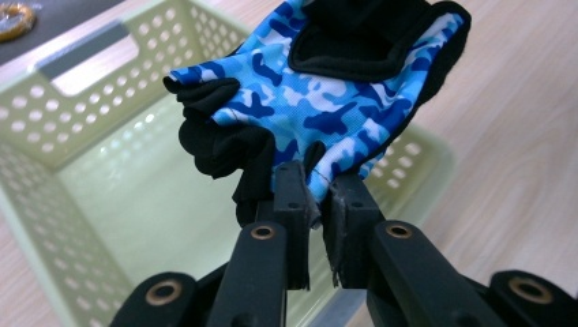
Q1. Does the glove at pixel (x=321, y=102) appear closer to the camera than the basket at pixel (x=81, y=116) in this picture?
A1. yes

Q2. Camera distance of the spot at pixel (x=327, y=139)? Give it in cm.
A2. 10cm

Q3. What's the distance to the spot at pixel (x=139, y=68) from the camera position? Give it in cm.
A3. 29cm

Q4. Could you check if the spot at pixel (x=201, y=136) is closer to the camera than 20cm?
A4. yes

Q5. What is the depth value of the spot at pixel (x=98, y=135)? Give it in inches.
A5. 12in

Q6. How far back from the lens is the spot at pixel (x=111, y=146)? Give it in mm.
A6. 298mm

